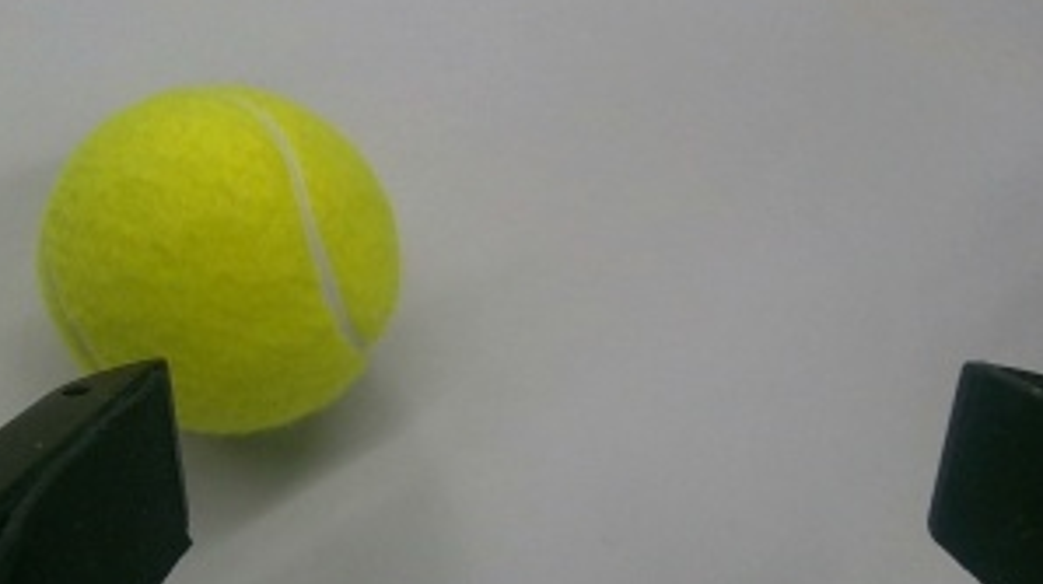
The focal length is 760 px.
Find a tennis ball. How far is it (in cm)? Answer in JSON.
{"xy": [222, 243], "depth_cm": 12.1}
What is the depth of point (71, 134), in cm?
19.3
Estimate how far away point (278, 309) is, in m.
0.126
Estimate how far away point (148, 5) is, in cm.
21.6
